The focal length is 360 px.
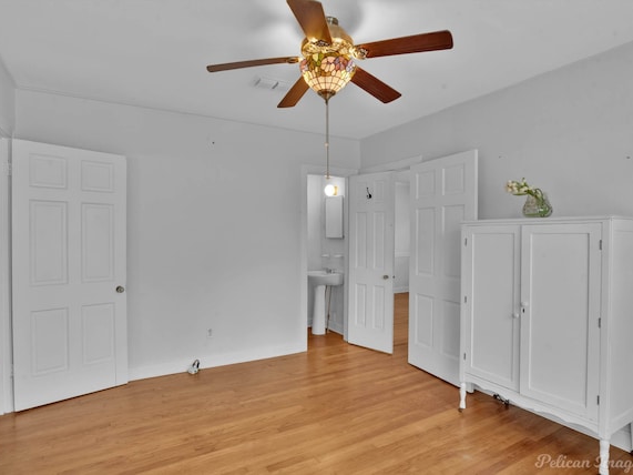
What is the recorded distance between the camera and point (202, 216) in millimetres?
3846

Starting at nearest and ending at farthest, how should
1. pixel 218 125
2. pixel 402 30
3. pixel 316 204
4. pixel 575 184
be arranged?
pixel 402 30, pixel 575 184, pixel 218 125, pixel 316 204

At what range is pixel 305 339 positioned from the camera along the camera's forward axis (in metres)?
4.48

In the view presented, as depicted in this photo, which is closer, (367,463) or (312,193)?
(367,463)

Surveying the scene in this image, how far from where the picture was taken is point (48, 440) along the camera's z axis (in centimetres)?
246

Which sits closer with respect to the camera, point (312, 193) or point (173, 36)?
point (173, 36)

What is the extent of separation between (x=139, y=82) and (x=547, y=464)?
406 cm

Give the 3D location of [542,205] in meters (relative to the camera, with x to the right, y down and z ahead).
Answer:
(1.67, -0.23, 2.74)

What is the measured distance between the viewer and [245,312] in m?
4.10

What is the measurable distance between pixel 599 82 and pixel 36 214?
14.6 feet

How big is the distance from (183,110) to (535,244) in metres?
3.38

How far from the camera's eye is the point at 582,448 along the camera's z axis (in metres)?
2.51

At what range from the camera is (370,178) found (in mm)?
4508

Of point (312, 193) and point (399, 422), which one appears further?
point (312, 193)

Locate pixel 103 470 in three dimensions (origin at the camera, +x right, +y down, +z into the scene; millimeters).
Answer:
(-1296, 1412, 2147)

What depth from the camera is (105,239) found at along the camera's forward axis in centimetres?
327

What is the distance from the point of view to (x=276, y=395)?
10.6 ft

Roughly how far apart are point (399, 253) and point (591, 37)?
613 centimetres

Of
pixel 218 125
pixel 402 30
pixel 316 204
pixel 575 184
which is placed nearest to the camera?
pixel 402 30

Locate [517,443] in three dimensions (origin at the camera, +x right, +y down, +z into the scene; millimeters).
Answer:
(1384, 1423, 2548)

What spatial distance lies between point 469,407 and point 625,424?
39.6 inches

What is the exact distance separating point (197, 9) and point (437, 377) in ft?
12.1

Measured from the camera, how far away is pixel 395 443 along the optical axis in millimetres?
2500
